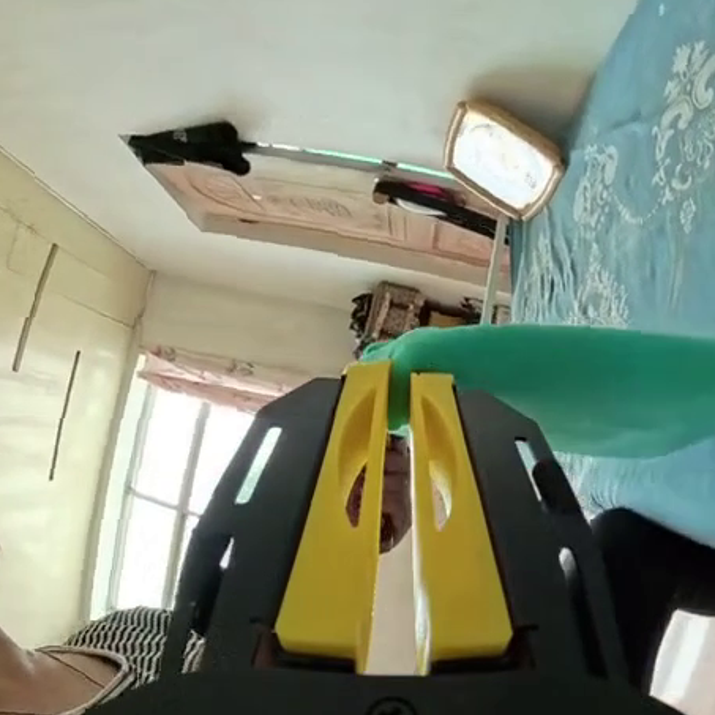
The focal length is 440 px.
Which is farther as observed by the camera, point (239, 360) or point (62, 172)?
point (239, 360)

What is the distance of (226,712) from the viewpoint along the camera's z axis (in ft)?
0.14

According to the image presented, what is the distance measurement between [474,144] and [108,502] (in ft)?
14.67

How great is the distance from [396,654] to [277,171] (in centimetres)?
372.4

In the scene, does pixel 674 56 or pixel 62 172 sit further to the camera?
pixel 62 172

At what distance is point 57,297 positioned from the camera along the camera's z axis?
3.04 metres

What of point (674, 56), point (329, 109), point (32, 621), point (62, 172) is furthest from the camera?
point (32, 621)

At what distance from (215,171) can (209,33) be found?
97.2cm

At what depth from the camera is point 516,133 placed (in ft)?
3.87

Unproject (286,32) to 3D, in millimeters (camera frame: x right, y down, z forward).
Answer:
(-231, -982, 1139)

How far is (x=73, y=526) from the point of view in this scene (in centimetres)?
362.7

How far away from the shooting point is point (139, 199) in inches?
106.05

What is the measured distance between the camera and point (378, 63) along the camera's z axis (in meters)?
1.20

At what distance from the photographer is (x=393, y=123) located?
1.48 meters

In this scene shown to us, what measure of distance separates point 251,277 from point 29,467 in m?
2.49

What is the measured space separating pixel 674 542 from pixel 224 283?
411.1cm

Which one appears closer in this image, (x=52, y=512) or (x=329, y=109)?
(x=329, y=109)

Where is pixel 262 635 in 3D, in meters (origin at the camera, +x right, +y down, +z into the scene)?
(-0.015, 0.041, 0.058)

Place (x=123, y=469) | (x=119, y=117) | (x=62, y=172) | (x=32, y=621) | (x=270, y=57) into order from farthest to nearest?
(x=123, y=469)
(x=32, y=621)
(x=62, y=172)
(x=119, y=117)
(x=270, y=57)

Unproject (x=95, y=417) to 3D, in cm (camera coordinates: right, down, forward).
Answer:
(-250.7, 53.6, 380.9)

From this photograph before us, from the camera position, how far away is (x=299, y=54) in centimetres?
123.1

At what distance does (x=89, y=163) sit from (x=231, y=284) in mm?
1938

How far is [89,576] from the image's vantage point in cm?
373.0
